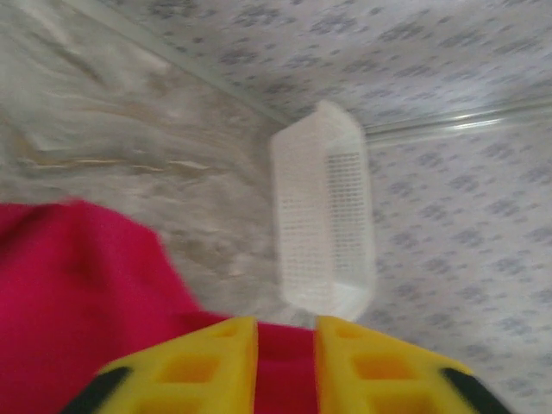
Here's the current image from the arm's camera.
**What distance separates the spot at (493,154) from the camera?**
0.681 meters.

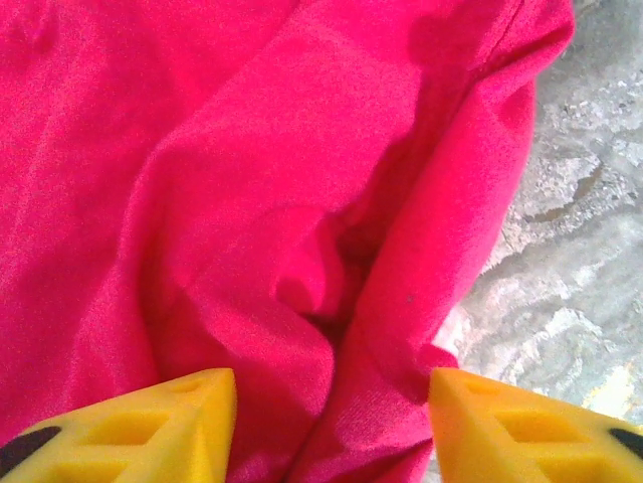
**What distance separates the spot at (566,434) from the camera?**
0.064 meters.

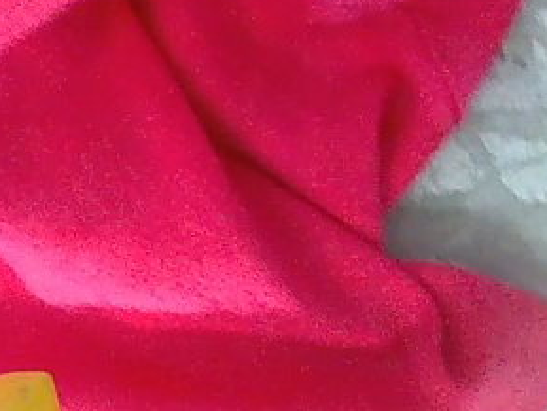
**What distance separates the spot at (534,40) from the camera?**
0.130 meters.

